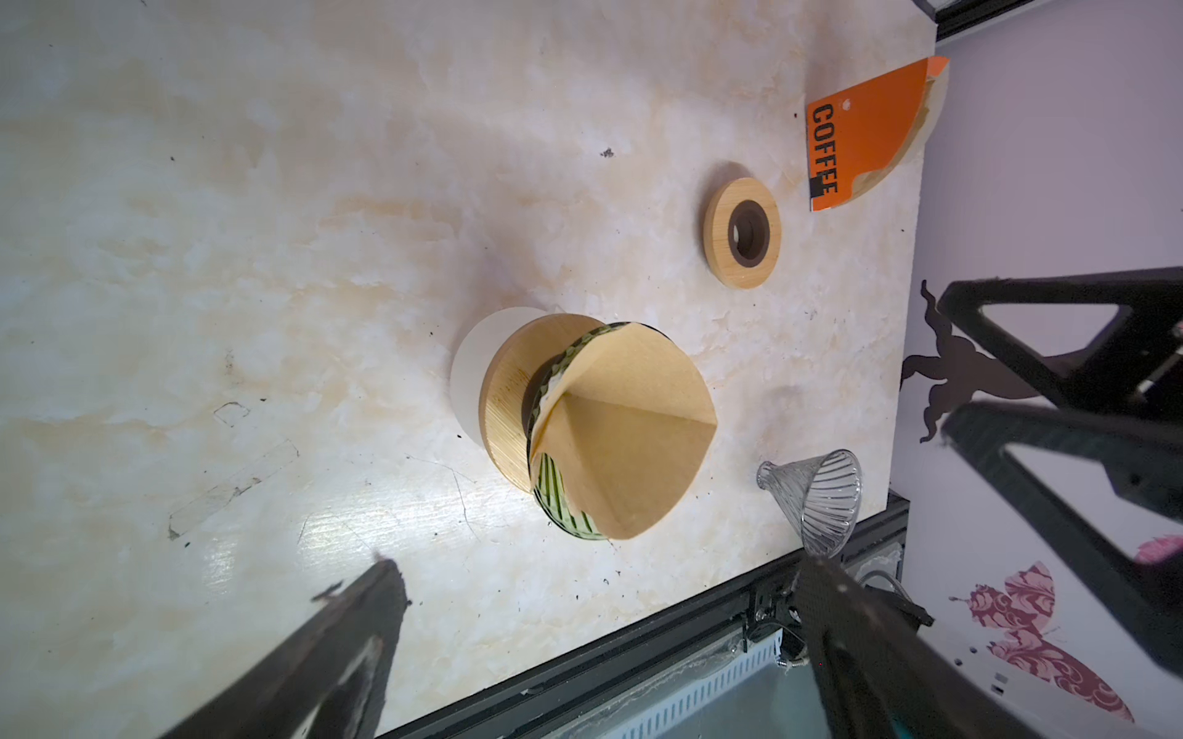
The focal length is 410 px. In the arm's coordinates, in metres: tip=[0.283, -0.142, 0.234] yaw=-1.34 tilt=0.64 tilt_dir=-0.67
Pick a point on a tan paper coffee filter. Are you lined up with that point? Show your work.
Tan paper coffee filter: pixel (626, 422)
Spot straight below the gripper: (428, 406)
Error right in the image ≈ 0.085 m
Error up in the image ≈ 0.003 m
Image right, in the arm's axes = (cos(yaw), sin(yaw)) = (cos(-1.34), sin(-1.34)) = (0.229, -0.973)
Image up, in the arm's axes = (-sin(yaw), cos(yaw)) = (0.973, 0.229)
Move = error right · image right + error up · image up = 0.085 · (0.229, -0.973) + 0.003 · (0.973, 0.229) = (0.022, -0.082) m
Target = tip + move = (0.283, -0.142) + (0.022, -0.082) = (0.305, -0.224) m
Length of the move = √(0.022² + (-0.082)²) = 0.085 m
Lined up (within 0.02 m)? 0.085 ≥ 0.02, so no
